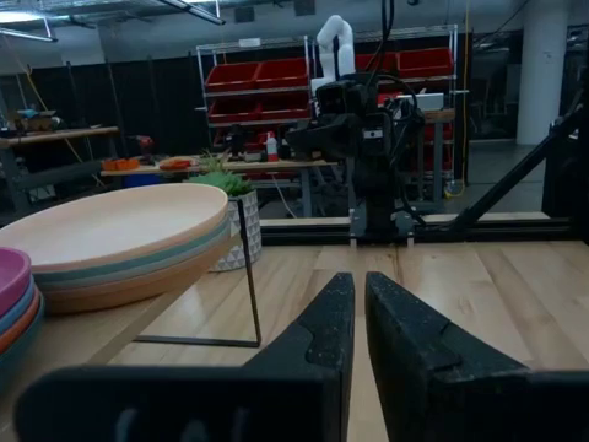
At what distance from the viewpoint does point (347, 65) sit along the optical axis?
2509mm

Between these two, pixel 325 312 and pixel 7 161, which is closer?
pixel 325 312

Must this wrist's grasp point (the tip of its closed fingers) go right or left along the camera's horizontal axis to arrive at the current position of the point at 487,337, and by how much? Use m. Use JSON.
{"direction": "right", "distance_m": 0.204}

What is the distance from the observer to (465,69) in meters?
3.609

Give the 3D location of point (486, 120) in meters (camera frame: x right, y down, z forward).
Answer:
(2.396, -1.249, 4.759)

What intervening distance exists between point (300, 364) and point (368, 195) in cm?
72.2

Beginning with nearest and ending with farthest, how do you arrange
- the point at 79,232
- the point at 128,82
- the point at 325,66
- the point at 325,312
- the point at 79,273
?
the point at 325,312
the point at 79,273
the point at 79,232
the point at 325,66
the point at 128,82

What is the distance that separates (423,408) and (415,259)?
64.4 centimetres

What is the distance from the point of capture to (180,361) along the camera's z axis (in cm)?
46.2

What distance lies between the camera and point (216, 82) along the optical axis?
3.732m

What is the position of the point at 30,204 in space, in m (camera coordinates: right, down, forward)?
(-2.181, -0.136, 3.474)

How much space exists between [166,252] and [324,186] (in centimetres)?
313.7

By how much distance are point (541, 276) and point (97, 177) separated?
3.698 metres

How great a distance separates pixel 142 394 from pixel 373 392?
0.382 meters

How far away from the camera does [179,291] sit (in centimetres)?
31.0

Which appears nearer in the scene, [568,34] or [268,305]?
[268,305]

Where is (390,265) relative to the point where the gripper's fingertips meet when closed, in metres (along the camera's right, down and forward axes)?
(0.143, 0.055, 0.549)

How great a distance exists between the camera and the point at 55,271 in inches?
10.32

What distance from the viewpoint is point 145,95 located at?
170.10 inches

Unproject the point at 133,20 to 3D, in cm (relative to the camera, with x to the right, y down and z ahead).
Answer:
(-185.1, -231.8, 476.1)

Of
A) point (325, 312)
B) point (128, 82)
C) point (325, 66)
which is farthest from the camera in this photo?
point (128, 82)

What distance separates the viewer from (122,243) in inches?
12.38

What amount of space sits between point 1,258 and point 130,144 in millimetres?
3679

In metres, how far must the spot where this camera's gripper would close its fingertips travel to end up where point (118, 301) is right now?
0.221

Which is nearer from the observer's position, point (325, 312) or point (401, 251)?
point (325, 312)

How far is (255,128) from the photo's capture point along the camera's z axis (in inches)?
140.64

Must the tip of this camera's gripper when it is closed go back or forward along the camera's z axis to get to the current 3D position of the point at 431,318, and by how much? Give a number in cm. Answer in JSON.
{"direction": "back", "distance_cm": 3.3}
